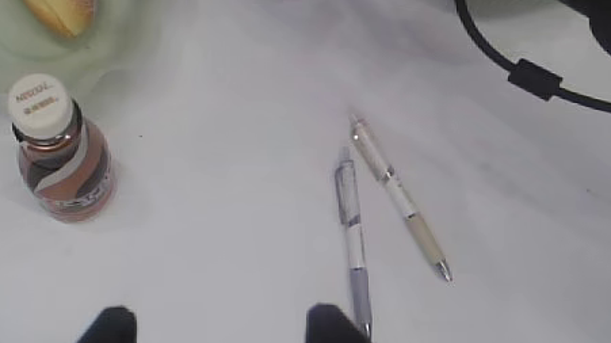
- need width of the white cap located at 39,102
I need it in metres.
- 0.031 m.
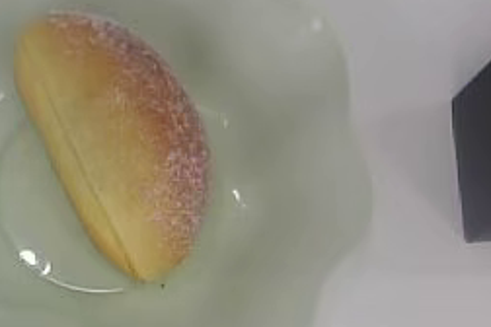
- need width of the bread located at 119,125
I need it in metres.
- 0.060 m.
